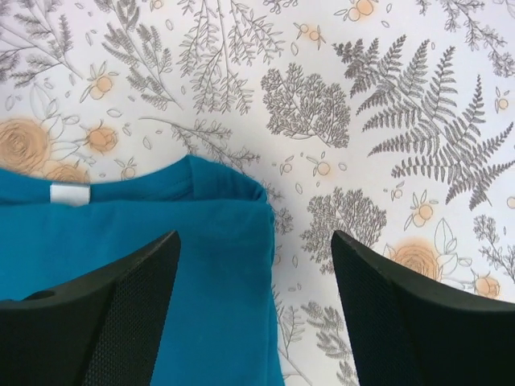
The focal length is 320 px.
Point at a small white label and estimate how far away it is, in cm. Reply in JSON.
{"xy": [70, 195], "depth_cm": 20.6}
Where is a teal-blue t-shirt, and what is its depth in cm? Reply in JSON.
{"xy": [219, 341], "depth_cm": 20.1}
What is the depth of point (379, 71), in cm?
22.6
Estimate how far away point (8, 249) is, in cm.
19.3
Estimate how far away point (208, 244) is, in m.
0.20
